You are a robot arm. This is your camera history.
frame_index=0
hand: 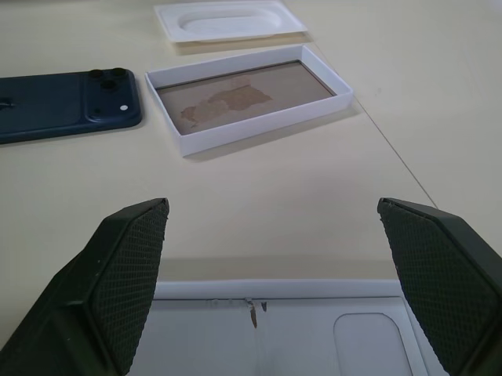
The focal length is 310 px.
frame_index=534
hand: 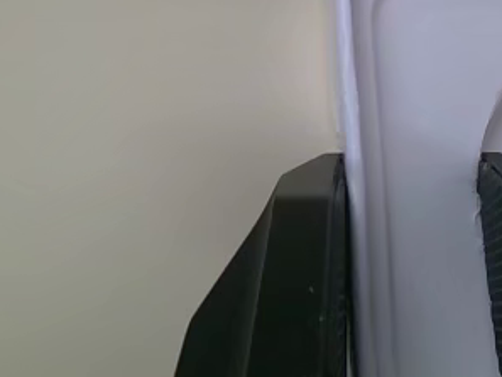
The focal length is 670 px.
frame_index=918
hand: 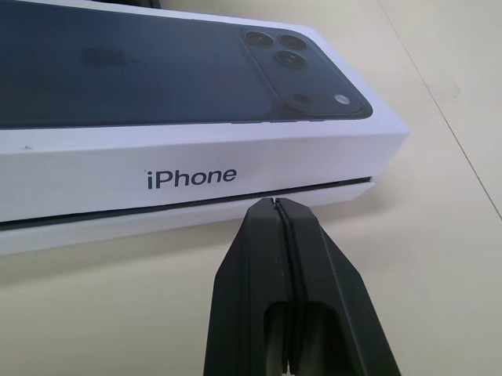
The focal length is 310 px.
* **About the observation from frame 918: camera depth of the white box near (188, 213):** 112 millimetres
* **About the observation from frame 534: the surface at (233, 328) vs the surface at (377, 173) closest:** the surface at (233, 328)
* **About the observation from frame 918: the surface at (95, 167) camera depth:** 87 millimetres
